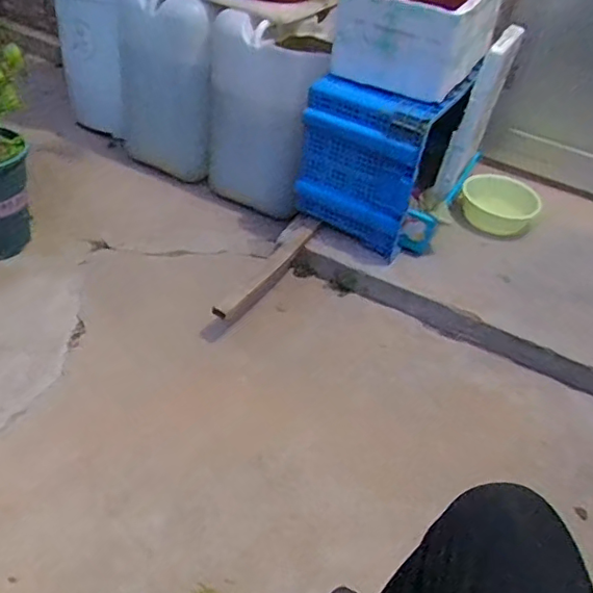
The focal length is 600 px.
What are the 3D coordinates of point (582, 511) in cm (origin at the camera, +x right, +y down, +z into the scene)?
(50.7, 38.1, 107.2)

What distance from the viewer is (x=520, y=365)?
1.305m

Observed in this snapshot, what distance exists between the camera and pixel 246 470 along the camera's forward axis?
104.9 centimetres

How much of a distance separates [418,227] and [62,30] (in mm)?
1171

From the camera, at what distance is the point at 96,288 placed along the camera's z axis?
1386mm

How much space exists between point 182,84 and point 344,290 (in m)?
0.717

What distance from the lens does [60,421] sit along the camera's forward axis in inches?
42.67

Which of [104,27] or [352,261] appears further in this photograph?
[104,27]

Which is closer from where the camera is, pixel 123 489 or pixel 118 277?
pixel 123 489

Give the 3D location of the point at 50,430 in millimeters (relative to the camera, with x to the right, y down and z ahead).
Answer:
(-437, 237, 1072)

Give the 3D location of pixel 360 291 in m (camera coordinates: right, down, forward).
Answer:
(0.152, -0.011, 1.436)

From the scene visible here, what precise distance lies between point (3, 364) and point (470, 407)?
0.918m

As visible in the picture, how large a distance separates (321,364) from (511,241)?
639 millimetres

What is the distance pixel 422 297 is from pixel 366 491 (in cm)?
50.8

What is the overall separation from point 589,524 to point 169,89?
4.665 ft

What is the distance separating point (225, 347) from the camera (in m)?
1.239

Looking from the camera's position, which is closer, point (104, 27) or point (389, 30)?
point (389, 30)

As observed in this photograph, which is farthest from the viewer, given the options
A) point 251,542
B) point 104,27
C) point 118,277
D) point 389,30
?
point 104,27

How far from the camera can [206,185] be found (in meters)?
1.722

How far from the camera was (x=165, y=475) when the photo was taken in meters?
1.039

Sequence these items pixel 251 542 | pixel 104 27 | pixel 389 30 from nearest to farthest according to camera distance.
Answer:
1. pixel 251 542
2. pixel 389 30
3. pixel 104 27

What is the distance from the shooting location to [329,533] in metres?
0.978

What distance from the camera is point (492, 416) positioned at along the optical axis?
1.195m
